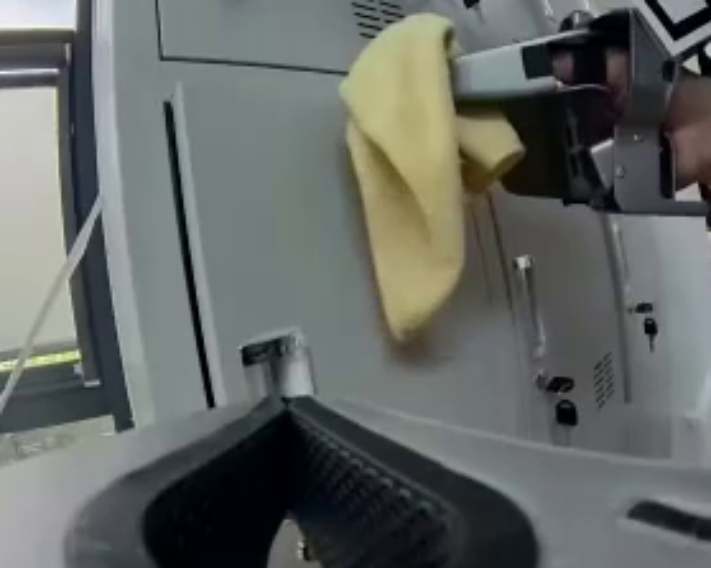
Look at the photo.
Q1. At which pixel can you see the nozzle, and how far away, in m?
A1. can't see any nozzle

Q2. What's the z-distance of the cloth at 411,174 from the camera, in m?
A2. 0.203 m

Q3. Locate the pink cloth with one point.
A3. not found

